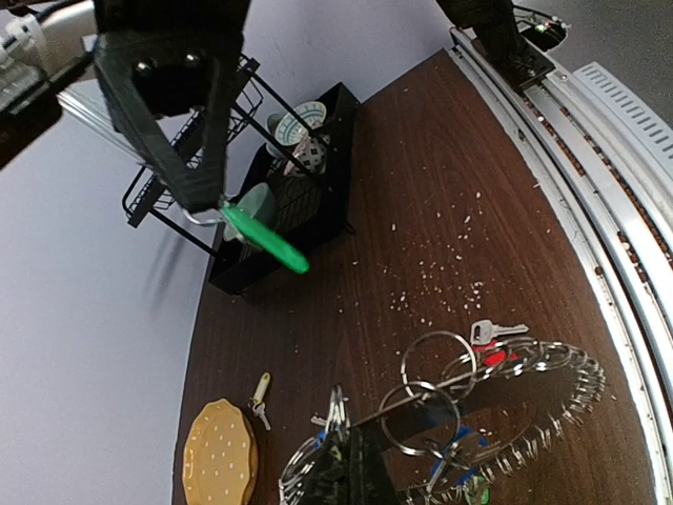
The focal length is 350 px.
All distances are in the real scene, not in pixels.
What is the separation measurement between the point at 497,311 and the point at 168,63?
306 mm

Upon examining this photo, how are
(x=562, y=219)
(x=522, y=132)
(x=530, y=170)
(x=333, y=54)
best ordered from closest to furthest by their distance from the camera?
(x=562, y=219) < (x=530, y=170) < (x=522, y=132) < (x=333, y=54)

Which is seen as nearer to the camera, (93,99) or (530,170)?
(530,170)

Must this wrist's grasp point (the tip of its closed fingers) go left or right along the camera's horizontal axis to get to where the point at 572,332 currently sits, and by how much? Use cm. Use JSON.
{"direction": "right", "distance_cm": 18.3}

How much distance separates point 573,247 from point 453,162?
20.2 centimetres

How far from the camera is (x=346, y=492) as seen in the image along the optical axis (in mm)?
65

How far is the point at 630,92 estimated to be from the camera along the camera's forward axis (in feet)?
0.913

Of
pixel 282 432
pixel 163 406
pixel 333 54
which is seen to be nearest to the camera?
pixel 282 432

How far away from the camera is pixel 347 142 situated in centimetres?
59.7

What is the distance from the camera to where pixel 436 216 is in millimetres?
404

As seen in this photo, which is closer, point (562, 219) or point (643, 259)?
point (643, 259)

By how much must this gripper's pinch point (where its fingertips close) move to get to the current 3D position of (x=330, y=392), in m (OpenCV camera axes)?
(-0.019, 0.096, 0.293)

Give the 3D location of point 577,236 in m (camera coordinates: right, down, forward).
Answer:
(0.211, -0.024, 0.276)

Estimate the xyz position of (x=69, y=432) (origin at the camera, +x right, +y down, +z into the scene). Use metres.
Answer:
(-0.469, 0.288, 0.424)

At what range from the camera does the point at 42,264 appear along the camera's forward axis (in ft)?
1.644

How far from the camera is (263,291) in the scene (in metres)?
0.587

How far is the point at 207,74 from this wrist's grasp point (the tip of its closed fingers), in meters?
0.152

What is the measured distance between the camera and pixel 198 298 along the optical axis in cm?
77.2

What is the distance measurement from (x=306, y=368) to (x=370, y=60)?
0.588 metres

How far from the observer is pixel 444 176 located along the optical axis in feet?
1.403

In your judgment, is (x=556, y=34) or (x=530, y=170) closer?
(x=530, y=170)

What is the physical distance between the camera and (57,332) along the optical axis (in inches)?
18.95

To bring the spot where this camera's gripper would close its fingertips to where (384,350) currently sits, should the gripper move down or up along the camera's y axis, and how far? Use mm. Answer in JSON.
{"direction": "down", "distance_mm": 41}

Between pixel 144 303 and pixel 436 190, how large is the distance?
2.003 ft

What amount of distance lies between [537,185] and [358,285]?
0.242m

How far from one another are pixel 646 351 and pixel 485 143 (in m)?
0.305

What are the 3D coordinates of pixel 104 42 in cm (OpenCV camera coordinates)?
(-9.7, -8.9, 10.0)
